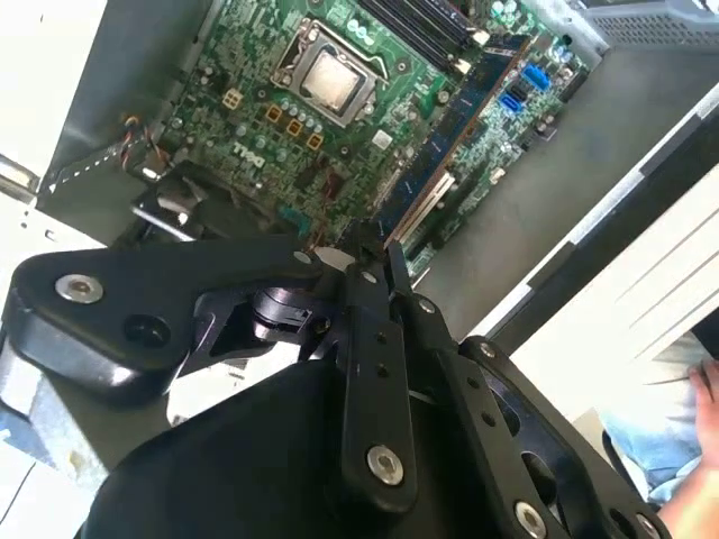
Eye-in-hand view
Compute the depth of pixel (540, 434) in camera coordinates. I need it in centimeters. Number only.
9.6
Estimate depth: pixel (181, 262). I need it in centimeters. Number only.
8.5
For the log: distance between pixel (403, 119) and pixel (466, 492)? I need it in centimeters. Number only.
31.7
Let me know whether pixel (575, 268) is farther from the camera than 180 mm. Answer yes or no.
yes
